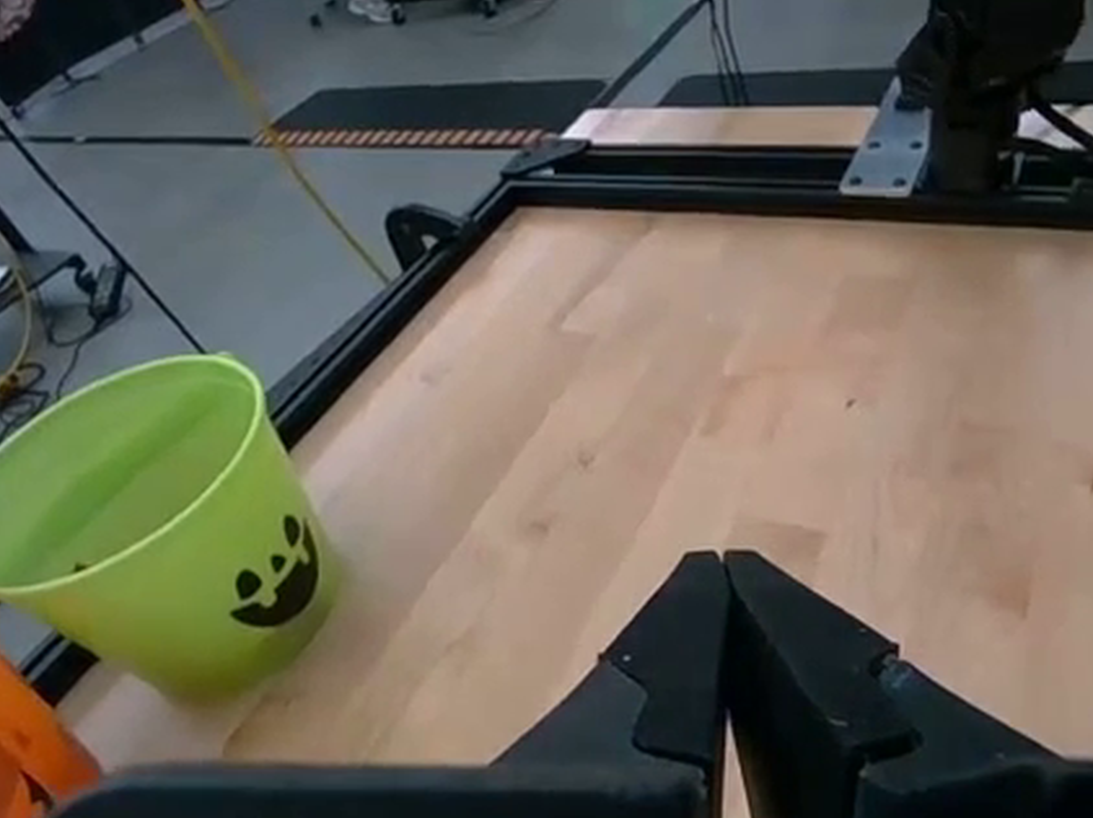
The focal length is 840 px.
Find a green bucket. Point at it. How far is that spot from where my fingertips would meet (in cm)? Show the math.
Where the fingertips would meet: at (720, 602), depth: about 11.0 cm
Green bucket: at (110, 521), depth: about 43.6 cm
Ahead = object depth - fingertip depth = 43.6 - 11.0 = 32.6 cm
Right of the fingertips: about -28.9 cm
Down from the fingertips: about 1.6 cm
Total distance = sqrt(ahead^2 + right^2 + down^2) = sqrt(32.6^2 + (-28.9)^2 + 1.6^2) = 43.6 cm
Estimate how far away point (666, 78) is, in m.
3.180
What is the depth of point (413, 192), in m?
2.867
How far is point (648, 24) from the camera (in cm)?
359.0
